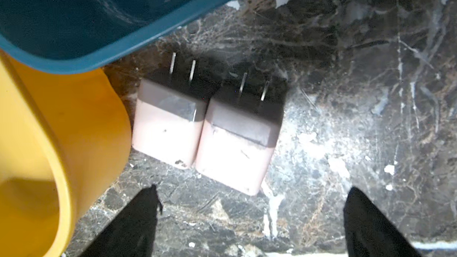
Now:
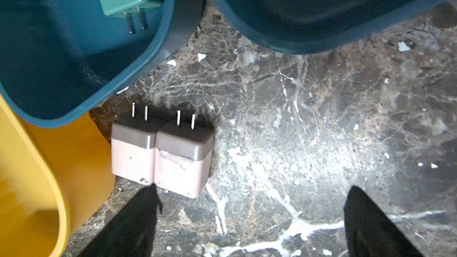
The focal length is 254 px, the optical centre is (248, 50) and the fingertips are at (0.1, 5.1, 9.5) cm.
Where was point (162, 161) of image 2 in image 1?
[214, 141]
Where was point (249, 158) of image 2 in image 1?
[326, 149]
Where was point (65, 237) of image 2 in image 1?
[68, 226]
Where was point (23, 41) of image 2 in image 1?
out of view
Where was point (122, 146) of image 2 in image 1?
[153, 113]
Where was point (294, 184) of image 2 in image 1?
[385, 189]
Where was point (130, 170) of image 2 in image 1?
[161, 146]
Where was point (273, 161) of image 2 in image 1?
[361, 157]
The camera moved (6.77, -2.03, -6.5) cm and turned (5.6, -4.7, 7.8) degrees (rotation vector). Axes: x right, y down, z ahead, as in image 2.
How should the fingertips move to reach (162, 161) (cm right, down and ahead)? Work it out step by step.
Match in image 1: (214, 141)
Lens distortion: small
Corrected for the turn = (214, 141) rotated by (-5.6, 4.7, -7.8) degrees = (249, 172)
Shift in x = 249 - 162 = 87 px
Pixels from centre = 249 - 248 = 1 px
Depth = (focal length · move right - pixels from centre · move ahead) / shift = (254 · 6.77 - 1 · (-6.5)) / 87 = (1719.58 - (-6.5)) / 87 = 1726.08 / 87 = 19.8 cm
Right of the camera ≈ -6.7 cm
Down from the camera ≈ 8.1 cm
From the fingertips = (right, down, depth) - fingertips = (-6.7, 8.1, 19.8) - (0.1, 5.1, 9.5) = (-6.8, 3.0, 10.3) cm
Between the fingers? no
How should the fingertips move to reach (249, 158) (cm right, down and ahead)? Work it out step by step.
Match in image 1: (326, 149)
Lens distortion: small
Corrected for the turn = (326, 149) rotated by (-5.6, 4.7, -7.8) degrees = (369, 168)
Shift in x = 369 - 249 = 120 px
Pixels from centre = 369 - 248 = 121 px
Depth = (focal length · move right - pixels from centre · move ahead) / shift = (254 · 6.77 - 121 · (-6.5)) / 120 = (1719.58 - (-786.5)) / 120 = 2506.08 / 120 = 20.9 cm
Right of the camera ≈ 0.1 cm
Down from the camera ≈ 8.3 cm
From the fingertips = (right, down, depth) - fingertips = (0.1, 8.3, 20.9) - (0.1, 5.1, 9.5) = (0.0, 3.2, 11.4) cm
Between the fingers? no
